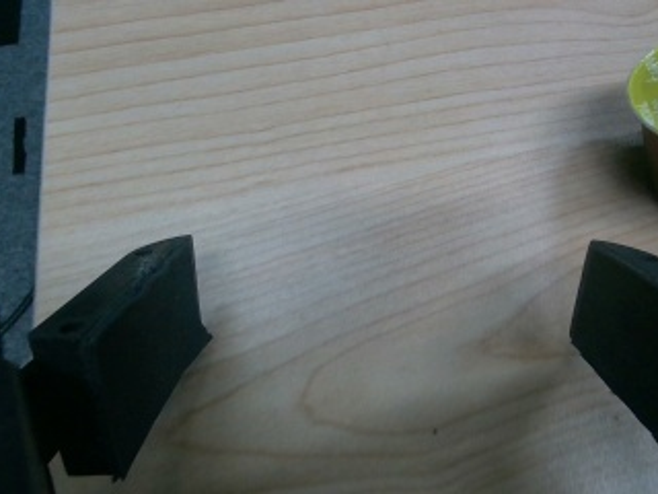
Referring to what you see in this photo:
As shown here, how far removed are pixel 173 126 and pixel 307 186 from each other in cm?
4.5

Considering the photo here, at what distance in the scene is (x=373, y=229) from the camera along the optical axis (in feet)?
0.381

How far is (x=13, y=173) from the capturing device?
82.1 cm

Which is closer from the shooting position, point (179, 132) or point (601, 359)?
point (601, 359)

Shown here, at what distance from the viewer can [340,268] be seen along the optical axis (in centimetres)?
11.1

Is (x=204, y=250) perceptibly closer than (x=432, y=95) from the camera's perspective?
Yes

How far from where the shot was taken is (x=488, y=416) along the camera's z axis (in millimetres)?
95

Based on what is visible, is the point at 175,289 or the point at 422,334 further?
the point at 422,334

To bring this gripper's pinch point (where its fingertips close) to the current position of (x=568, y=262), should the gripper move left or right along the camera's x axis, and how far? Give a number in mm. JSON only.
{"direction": "right", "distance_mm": 47}

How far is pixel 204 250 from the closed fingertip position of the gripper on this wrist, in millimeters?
46

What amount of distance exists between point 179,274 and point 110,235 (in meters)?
0.044

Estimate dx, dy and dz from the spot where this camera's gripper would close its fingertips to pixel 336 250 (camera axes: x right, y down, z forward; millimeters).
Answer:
(-12, -7, 1)

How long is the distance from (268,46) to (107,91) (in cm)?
5.2

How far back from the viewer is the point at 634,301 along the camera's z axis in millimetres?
74

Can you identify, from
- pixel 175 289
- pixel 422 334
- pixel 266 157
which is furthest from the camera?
pixel 266 157

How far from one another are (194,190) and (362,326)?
0.191 ft

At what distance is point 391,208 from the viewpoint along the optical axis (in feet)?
0.390

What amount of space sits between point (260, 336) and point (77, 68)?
0.351 feet

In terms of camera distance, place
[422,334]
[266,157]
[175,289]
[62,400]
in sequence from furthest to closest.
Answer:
[266,157]
[422,334]
[175,289]
[62,400]

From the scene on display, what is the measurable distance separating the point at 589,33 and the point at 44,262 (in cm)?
18.2

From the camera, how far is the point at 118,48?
14.7 centimetres

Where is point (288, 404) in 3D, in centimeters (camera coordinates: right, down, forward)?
(-0.9, 3.4, 9.7)

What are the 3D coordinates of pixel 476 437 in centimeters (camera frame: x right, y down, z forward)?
(3.1, 4.1, 9.4)

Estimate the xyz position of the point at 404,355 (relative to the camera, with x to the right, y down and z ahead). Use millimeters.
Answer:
(17, 25, 102)

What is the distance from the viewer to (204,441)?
94 millimetres

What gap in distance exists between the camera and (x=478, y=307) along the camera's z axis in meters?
0.106

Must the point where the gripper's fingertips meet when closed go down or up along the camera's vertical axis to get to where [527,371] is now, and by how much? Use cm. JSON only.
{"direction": "down", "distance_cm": 2.1}
